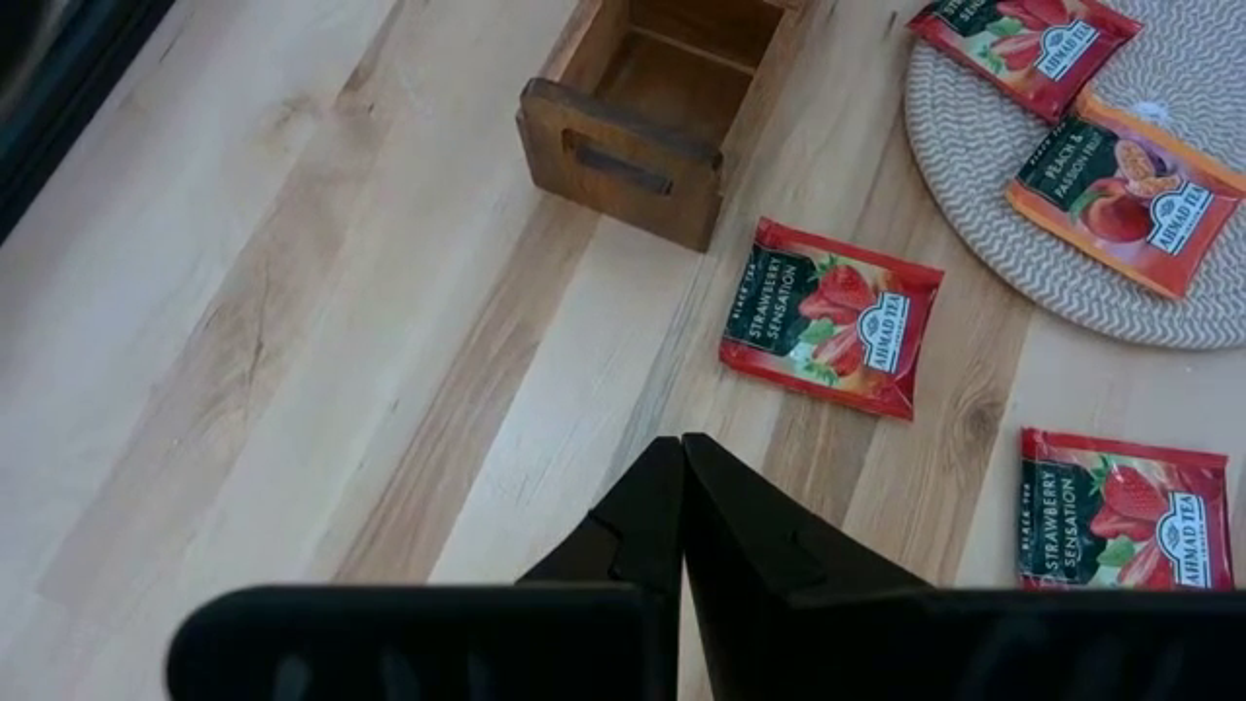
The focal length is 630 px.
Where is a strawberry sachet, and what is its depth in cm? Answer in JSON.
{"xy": [832, 304], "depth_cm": 24.5}
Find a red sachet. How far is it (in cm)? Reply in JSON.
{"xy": [1036, 45], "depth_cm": 26.2}
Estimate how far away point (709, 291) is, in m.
0.25
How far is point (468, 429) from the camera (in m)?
0.24
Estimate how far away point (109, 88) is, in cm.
27.8
